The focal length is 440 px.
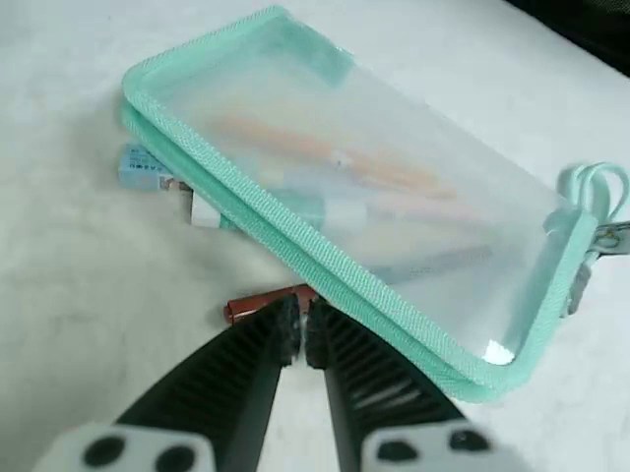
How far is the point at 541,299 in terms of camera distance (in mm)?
194

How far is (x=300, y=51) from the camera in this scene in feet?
0.877

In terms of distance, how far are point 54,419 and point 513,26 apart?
0.384 metres

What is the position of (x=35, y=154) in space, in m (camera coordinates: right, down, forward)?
(-0.130, -0.037, 0.201)

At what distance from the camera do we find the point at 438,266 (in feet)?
0.771

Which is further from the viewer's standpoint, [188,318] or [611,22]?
[611,22]

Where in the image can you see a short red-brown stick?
(257,305)

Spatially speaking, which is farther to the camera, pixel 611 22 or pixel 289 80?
pixel 611 22

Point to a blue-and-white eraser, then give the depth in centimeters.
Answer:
(149, 168), 19.7 centimeters

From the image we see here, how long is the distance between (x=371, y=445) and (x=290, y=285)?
0.135m

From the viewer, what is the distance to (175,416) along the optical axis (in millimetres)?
84

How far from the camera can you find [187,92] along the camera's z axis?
0.778ft

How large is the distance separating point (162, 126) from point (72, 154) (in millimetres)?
54

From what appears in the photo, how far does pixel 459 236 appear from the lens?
24.7 centimetres

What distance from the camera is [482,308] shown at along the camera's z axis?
0.760 feet

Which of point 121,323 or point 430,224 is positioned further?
point 430,224

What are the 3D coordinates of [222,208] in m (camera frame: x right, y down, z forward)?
(-0.044, -0.012, 0.191)

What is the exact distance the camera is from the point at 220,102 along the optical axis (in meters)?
0.240

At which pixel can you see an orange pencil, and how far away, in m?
[325,156], 0.244 m

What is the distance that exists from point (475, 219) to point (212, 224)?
148mm
